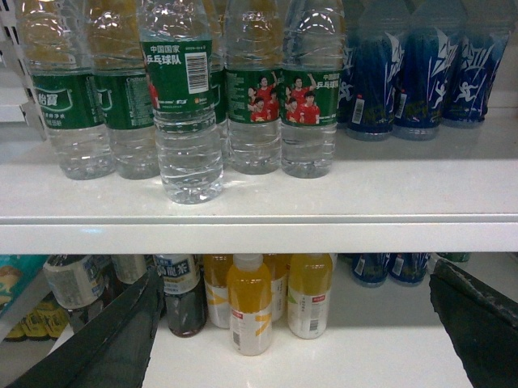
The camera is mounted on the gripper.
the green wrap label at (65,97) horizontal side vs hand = Left.
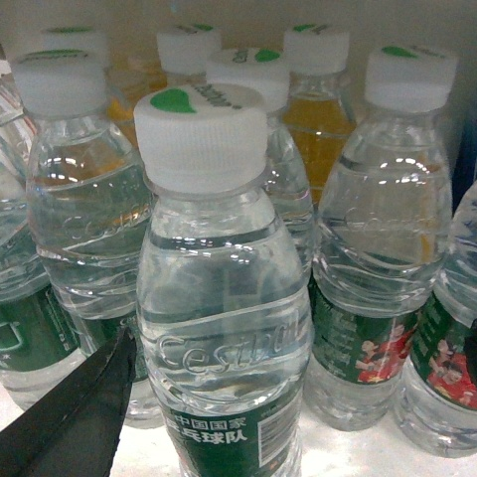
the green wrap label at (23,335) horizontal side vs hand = Left.
